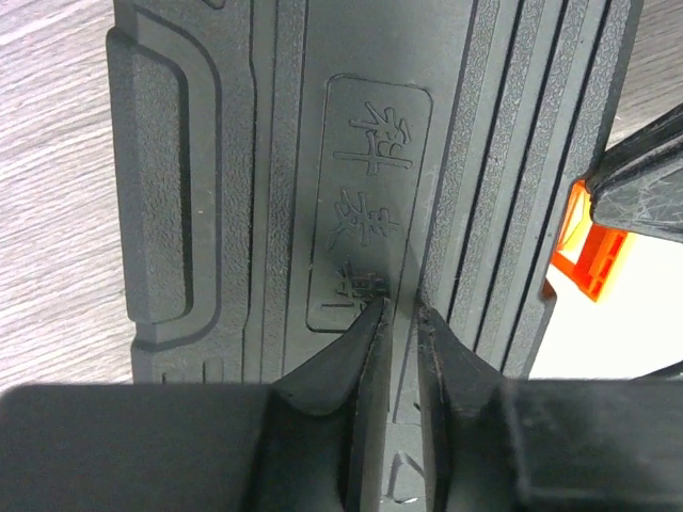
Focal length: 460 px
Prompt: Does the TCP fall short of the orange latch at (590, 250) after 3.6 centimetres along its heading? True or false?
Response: False

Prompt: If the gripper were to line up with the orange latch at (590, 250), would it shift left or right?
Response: Right

